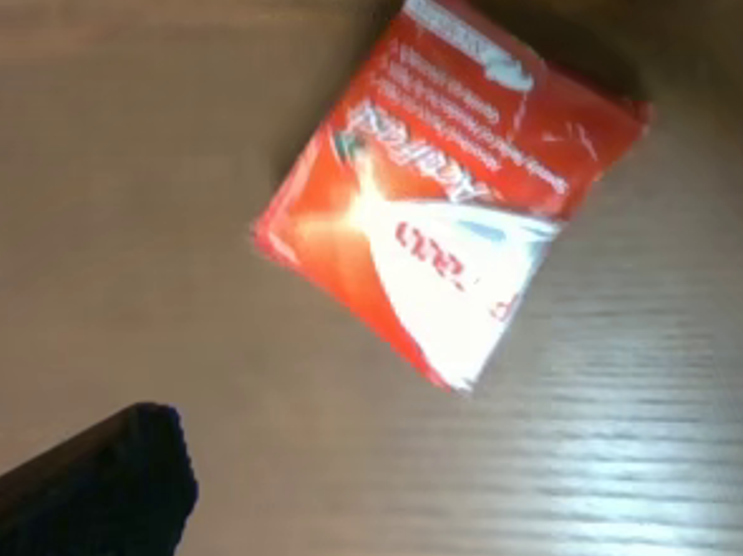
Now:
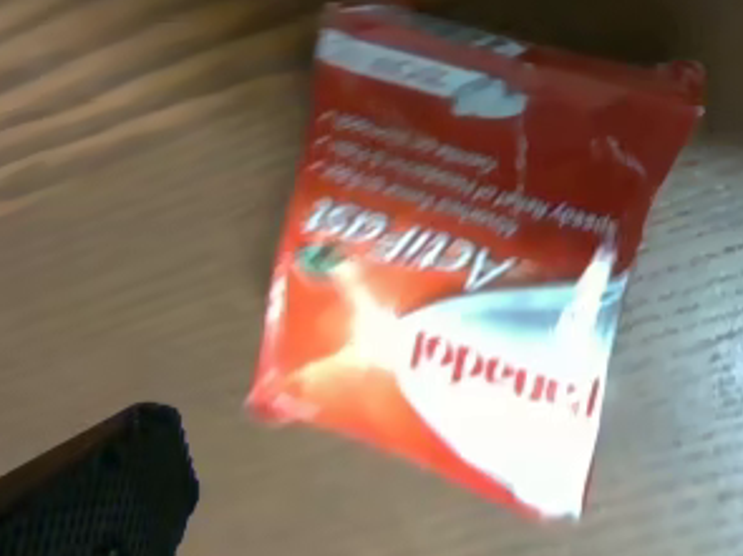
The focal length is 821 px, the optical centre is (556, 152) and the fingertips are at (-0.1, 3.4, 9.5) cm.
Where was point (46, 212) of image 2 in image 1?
[132, 52]
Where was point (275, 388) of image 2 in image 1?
[276, 229]
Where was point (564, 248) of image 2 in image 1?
[527, 191]
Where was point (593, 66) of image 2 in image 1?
[582, 80]
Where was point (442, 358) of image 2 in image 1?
[412, 245]
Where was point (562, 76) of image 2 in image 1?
[561, 77]
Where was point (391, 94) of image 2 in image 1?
[444, 47]
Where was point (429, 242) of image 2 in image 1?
[434, 157]
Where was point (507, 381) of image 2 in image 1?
[453, 277]
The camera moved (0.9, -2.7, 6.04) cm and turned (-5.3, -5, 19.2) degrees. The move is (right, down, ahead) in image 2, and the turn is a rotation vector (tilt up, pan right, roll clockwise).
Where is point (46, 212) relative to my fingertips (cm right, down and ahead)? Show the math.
Match in image 1: (132, 52)
Lens distortion: small
With the camera's turn undone = (132, 52) rotated by (5.3, 5, -19.2) degrees = (194, 111)
Disparity in x = 194 - 46 = 148 px
Pixels from centre = 194 - 556 = -362 px
Depth = (focal length * move right - pixels from centre * move ahead) / disparity = (821 * 0.9 - (-362) * 6.04) / 148 = (738.9 - (-2186.48)) / 148 = 2925.38 / 148 = 19.8 cm
Right of the camera = (x - centre x) * depth / focal length = (46 - 556) * 19.8 / 821 = -12.3 cm
Down from the camera = (y - centre y) * depth / focal length = (212 - 152) * 19.8 / 821 = 1.4 cm
From the fingertips = (right, down, depth) - fingertips = (-12.3, 1.4, 19.8) - (-0.1, 3.4, 9.5) = (-12.2, -2.0, 10.3) cm
Between the fingers? no
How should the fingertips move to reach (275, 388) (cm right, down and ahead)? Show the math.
Match in image 1: (276, 229)
Lens distortion: small
With the camera's turn undone = (276, 229) rotated by (5.3, 5, -19.2) degrees = (382, 226)
Disparity in y = 226 - 388 = -162 px
Pixels from centre = 226 - 152 = 74 px
Depth = (focal length * move down - pixels from centre * move ahead) / disparity = (821 * (-2.7) - 74 * 6.04) / (-162) = (-2216.7 - 446.96) / (-162) = -2663.66 / (-162) = 16.4 cm
Right of the camera = (x - centre x) * depth / focal length = (275 - 556) * 16.4 / 821 = -5.6 cm
Down from the camera = (y - centre y) * depth / focal length = (388 - 152) * 16.4 / 821 = 4.7 cm
From the fingertips = (right, down, depth) - fingertips = (-5.6, 4.7, 16.4) - (-0.1, 3.4, 9.5) = (-5.5, 1.3, 6.9) cm
Between the fingers? no
